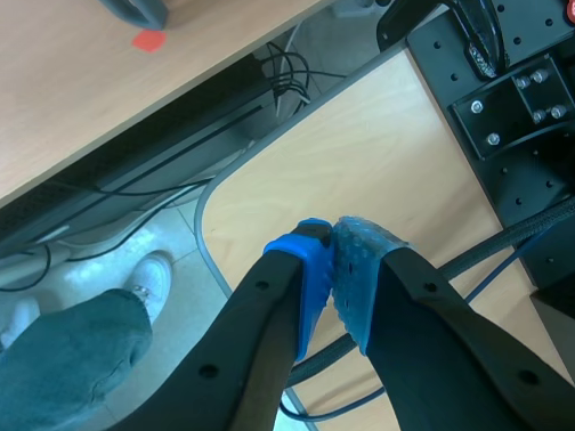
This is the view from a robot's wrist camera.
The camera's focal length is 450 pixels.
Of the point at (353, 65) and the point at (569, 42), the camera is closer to the point at (569, 42).
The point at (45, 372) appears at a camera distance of 756 millimeters.
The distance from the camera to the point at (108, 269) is 1158 millimeters.
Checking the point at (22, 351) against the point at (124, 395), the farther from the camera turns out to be the point at (124, 395).
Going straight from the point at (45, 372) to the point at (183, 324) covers 433 millimeters.
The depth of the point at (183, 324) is 1166 millimeters.
